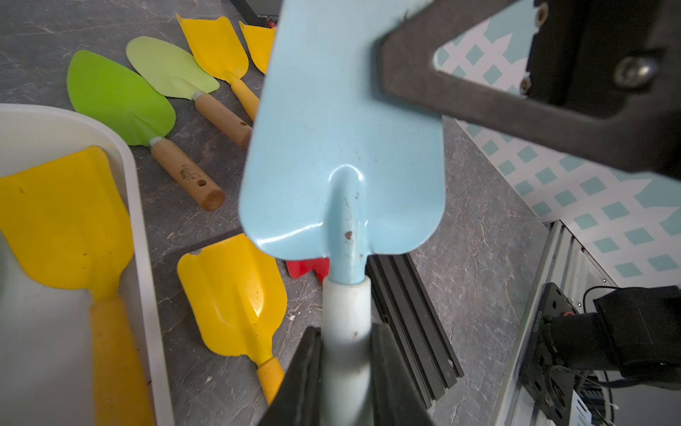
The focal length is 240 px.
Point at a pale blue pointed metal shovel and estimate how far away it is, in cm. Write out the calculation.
Location: (344, 182)
Edge pixels: (242, 181), (444, 181)
Apparent size = 444 - 242 = 202 px
Actual size ~ 6.9 cm
Depth = focal length * actual size / apparent size = 240 * 6.9 / 202 = 8.2 cm
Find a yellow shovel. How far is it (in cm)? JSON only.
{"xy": [230, 278], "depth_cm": 19.7}
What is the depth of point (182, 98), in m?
0.273
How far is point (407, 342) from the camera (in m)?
0.241
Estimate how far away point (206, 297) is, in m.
0.183
